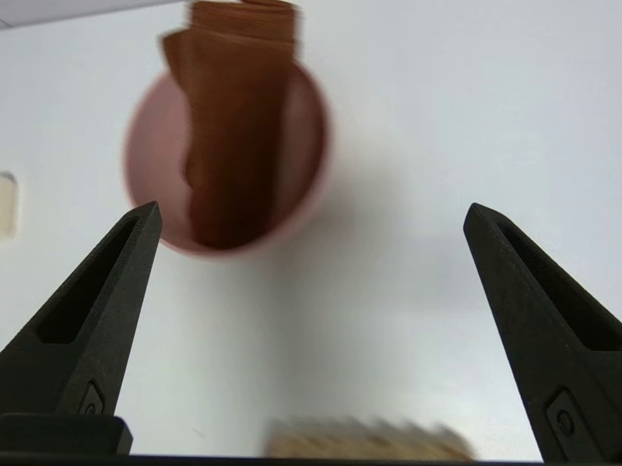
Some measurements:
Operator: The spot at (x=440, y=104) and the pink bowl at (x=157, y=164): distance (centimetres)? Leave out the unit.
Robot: 22.4
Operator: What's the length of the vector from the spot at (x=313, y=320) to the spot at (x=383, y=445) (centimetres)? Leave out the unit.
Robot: 9.7
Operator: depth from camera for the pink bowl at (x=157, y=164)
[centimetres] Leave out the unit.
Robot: 32.1
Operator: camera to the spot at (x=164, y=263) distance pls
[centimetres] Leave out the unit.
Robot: 35.2
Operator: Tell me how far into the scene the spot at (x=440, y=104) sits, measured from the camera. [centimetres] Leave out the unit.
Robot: 33.1
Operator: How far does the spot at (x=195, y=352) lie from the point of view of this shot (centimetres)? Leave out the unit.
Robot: 33.3
